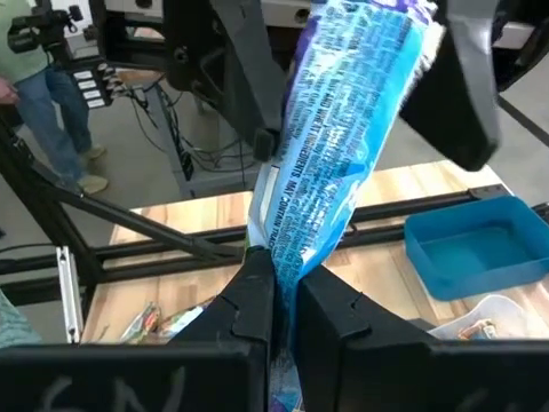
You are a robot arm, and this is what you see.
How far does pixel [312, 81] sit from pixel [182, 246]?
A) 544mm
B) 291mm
A) 544mm
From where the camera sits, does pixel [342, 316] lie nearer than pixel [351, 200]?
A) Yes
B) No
A) Yes
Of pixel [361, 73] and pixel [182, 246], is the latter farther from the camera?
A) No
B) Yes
B) Yes
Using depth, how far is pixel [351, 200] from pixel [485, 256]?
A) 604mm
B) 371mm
A) 604mm
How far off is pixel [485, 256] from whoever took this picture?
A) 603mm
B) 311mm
A) 603mm
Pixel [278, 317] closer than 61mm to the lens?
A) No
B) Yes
A) No
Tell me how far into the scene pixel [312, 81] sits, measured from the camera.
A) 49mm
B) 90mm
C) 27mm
B) 90mm
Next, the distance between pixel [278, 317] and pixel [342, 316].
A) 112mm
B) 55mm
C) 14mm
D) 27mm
D) 27mm
